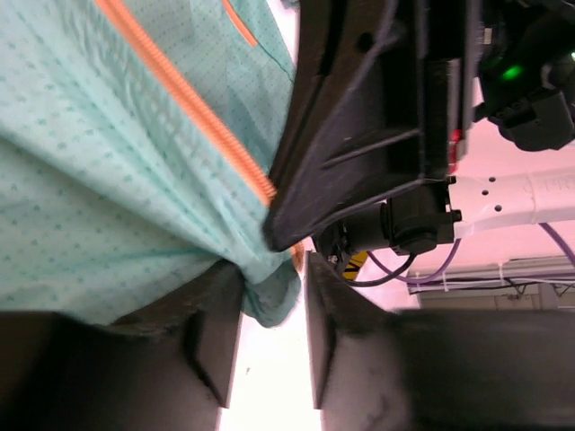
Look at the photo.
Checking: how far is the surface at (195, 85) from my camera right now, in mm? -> 266
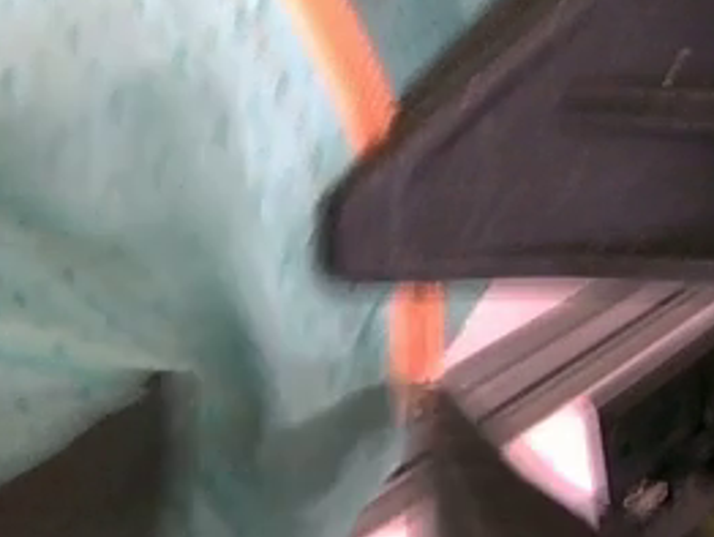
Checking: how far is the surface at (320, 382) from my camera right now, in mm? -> 149
